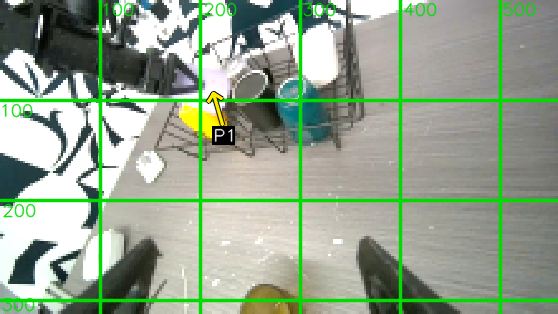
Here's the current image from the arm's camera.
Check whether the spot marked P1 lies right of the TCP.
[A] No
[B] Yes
A
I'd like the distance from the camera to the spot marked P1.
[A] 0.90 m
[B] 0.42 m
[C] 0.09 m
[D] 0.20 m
B
